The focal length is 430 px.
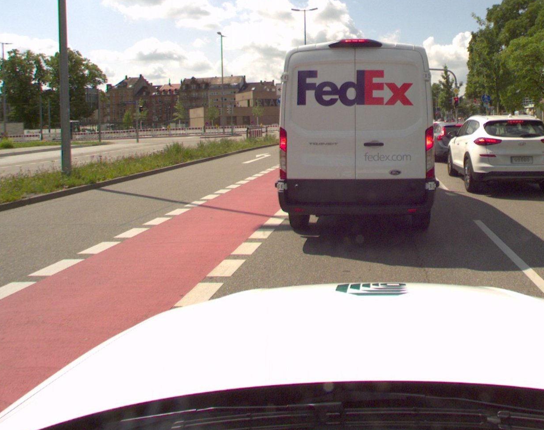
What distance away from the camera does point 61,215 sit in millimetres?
8185

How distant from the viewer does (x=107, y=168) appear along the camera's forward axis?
13485mm

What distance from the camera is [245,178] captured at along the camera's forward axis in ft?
39.5

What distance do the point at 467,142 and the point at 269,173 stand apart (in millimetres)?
6112

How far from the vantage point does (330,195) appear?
5271 millimetres

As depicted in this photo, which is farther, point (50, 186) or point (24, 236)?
point (50, 186)

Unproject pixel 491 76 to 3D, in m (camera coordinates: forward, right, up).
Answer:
(17.18, 9.88, 5.98)

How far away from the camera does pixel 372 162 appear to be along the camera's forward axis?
5074 millimetres

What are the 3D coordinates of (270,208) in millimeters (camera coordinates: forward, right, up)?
(8031, 30, 142)

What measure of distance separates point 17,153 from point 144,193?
20.4 meters

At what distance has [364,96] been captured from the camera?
5.02 metres

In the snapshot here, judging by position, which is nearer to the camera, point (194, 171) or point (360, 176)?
point (360, 176)

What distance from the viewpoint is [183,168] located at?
15073 millimetres

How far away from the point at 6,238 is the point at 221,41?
50.5 metres

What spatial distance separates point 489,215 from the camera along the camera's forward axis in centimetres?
650

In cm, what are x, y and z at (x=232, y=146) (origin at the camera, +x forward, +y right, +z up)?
(2240, -184, 345)

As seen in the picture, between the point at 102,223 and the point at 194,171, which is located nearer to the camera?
the point at 102,223

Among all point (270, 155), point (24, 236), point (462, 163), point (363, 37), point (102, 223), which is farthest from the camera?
point (270, 155)

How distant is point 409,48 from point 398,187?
1.72 m

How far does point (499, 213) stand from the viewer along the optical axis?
663 centimetres

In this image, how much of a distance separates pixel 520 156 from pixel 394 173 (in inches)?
168

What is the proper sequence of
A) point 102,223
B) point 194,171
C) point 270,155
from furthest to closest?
point 270,155 → point 194,171 → point 102,223

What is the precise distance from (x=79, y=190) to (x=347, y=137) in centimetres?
753
